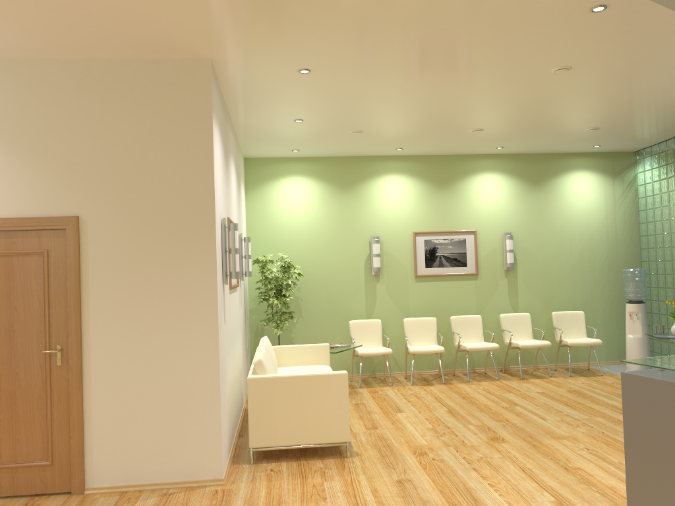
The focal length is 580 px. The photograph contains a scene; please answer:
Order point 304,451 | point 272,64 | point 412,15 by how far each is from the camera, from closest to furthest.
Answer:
point 412,15, point 272,64, point 304,451

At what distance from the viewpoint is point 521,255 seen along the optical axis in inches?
357

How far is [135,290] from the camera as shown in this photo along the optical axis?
14.9 feet

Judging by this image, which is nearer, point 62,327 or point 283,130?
point 62,327

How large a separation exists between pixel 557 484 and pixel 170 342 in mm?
3102

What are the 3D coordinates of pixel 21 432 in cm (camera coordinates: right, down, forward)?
(-239, 136, 443)

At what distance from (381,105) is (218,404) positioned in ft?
11.3

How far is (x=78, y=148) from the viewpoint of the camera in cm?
452

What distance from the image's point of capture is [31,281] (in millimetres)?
4469

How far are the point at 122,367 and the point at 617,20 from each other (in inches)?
176

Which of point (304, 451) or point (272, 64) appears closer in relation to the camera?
point (272, 64)

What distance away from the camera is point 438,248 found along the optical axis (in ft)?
29.4

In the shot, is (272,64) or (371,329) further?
(371,329)

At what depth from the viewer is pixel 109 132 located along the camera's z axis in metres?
4.55

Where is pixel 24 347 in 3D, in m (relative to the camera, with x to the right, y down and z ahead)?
(-2.38, 0.72, 4.45)

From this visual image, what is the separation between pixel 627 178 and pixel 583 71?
15.4 ft

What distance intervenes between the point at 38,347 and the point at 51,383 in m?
0.29

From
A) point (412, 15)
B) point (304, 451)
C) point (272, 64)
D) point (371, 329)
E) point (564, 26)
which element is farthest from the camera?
point (371, 329)

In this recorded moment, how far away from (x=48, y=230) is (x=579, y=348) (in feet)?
25.5

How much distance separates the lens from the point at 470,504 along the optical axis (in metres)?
4.01

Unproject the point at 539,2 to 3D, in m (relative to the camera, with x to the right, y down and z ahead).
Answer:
(1.33, -1.65, 3.85)

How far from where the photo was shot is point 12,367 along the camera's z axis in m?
4.43

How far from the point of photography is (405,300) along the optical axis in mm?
8888
